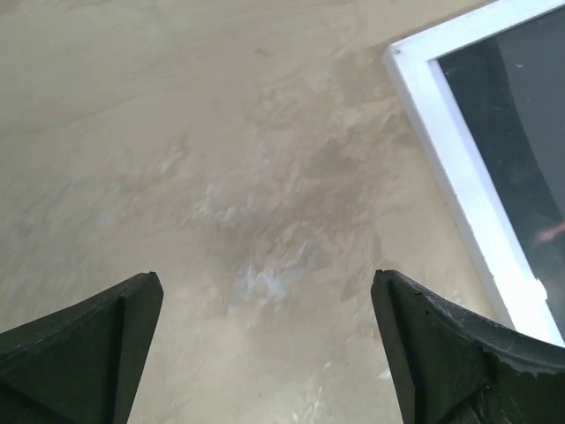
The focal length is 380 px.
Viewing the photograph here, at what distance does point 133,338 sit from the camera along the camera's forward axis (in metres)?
0.12

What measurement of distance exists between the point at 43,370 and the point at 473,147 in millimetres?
273

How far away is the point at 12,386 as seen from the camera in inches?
2.72

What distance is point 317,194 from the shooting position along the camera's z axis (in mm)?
272

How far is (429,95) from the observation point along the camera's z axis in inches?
10.23

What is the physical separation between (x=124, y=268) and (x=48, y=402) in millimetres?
200

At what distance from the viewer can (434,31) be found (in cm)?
26.4

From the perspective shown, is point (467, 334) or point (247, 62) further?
point (247, 62)

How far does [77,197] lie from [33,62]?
0.10 meters

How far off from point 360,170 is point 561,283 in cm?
16.1

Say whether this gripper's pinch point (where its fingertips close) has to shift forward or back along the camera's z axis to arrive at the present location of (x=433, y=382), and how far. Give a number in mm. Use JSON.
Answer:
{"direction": "back", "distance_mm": 50}

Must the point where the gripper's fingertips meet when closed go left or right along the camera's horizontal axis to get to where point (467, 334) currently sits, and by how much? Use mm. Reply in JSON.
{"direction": "right", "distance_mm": 47}

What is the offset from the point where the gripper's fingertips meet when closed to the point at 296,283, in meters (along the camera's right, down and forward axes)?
(0.015, 0.024, 0.120)

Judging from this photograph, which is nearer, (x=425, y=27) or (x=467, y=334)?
(x=467, y=334)

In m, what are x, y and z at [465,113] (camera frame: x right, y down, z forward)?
(0.130, -0.070, 0.265)

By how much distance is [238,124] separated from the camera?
0.901 feet

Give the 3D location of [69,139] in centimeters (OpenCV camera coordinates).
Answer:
(-15.3, -5.2, 27.4)

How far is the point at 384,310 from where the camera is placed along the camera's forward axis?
148mm

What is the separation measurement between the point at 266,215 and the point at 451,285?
141mm

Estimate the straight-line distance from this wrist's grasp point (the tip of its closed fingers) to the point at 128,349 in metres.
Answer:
0.06

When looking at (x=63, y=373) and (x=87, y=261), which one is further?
(x=87, y=261)

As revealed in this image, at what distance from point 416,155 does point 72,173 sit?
0.25 meters

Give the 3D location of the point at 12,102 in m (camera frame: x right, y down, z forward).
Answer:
(-0.195, -0.080, 0.275)

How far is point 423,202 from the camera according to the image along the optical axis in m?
0.27

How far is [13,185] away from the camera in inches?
10.70
